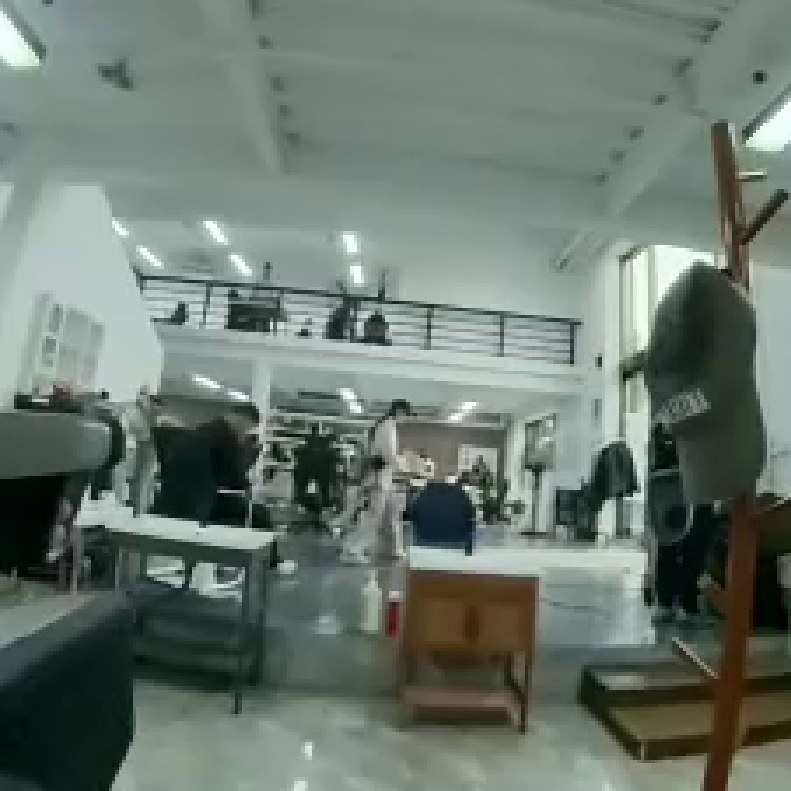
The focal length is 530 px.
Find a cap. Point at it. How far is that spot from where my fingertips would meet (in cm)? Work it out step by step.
Where the fingertips would meet: pixel (417, 602), depth ~ 10.7 cm
Cap: pixel (701, 365), depth ~ 58.9 cm
Ahead = object depth - fingertip depth = 58.9 - 10.7 = 48.2 cm
Right of the fingertips ~ 30.3 cm
Down from the fingertips ~ -3.9 cm
Straight-line distance = sqrt(ahead**2 + right**2 + down**2) = sqrt(48.2**2 + 30.3**2 + (-3.9)**2) = 57.1 cm
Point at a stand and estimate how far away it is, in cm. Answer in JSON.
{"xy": [722, 747], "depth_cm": 54.7}
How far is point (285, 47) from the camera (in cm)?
211.4
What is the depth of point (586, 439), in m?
6.467
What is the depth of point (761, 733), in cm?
191.7
